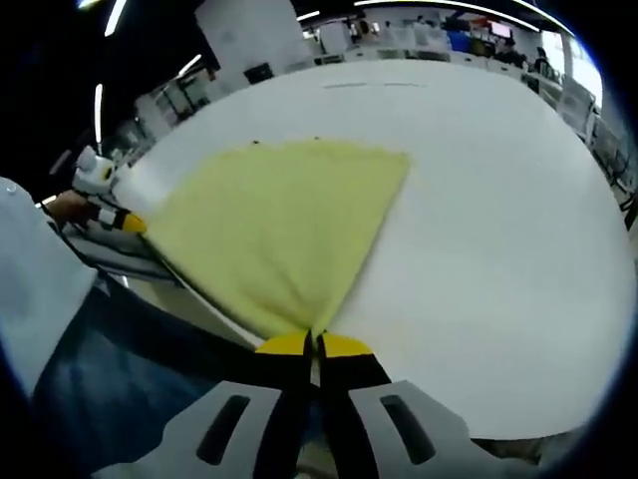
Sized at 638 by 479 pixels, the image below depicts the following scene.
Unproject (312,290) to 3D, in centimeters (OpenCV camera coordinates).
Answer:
(-0.1, 3.2, 13.1)

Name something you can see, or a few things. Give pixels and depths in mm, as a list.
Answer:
- garment (275,225): 177 mm

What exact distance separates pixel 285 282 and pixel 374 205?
90mm

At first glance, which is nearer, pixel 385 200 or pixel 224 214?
pixel 385 200

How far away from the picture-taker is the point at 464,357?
8.1cm

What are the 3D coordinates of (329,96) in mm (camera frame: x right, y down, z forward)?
(35, -337, 411)

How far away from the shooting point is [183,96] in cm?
419.2

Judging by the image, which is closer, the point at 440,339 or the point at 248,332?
the point at 440,339

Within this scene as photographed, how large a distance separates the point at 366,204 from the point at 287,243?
2.74 inches

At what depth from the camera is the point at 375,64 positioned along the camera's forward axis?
2.109 ft

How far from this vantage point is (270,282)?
0.14 metres

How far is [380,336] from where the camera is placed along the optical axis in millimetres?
106

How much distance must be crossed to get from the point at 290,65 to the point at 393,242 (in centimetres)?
307.0

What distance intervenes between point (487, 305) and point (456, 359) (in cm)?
3.9

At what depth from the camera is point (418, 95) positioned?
30.9 centimetres

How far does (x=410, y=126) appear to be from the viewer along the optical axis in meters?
0.23

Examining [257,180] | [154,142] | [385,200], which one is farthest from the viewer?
[154,142]

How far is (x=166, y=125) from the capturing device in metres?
4.43
